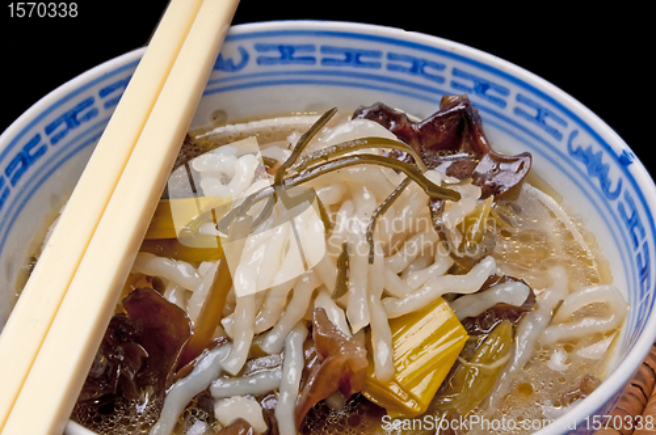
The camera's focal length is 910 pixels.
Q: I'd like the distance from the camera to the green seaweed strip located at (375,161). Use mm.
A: Approximately 178 millimetres.
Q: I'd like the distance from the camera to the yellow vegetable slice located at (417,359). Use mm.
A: Approximately 175 millimetres.
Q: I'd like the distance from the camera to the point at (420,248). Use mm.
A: Approximately 189 millimetres.
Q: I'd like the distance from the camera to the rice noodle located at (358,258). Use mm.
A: Approximately 178 millimetres.
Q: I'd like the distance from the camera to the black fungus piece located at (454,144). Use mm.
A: Approximately 225 millimetres.
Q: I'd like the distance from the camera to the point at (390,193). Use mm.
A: Approximately 189 millimetres.
